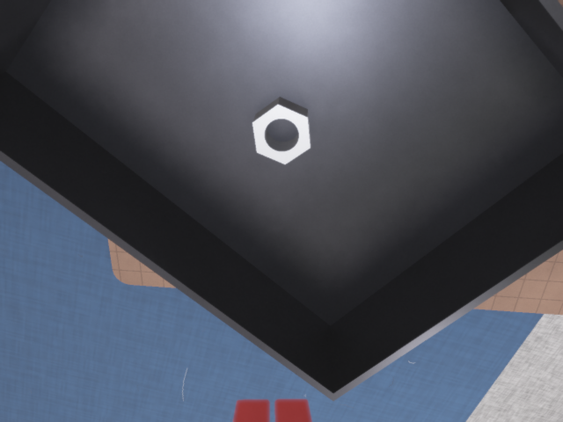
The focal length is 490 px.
pixel [325, 109] range from camera = 29.7cm
the nut @ [274, 145] z-depth = 29.9cm
the bin @ [332, 224] depth from viewpoint = 33.5cm
sensor-to-pixel [380, 134] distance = 30.3cm
camera-to-pixel [175, 335] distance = 39.7cm
Euclidean distance pixel [325, 109] to pixel [483, 5] = 10.1cm
pixel [69, 95] distance from viewpoint = 30.2cm
